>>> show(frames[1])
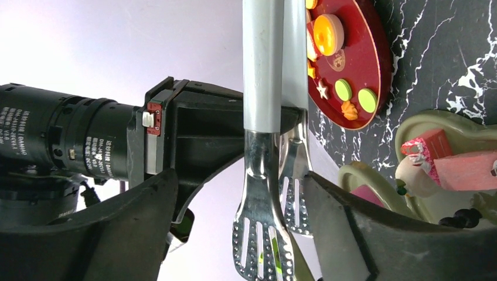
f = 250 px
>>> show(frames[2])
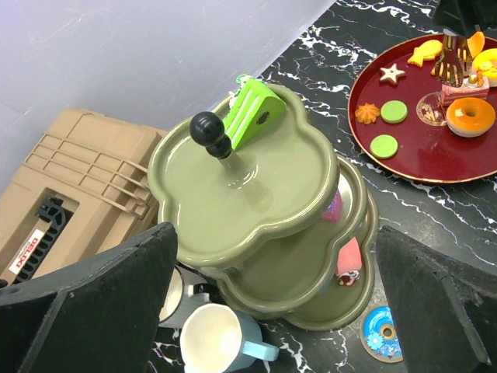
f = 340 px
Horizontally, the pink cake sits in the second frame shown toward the right.
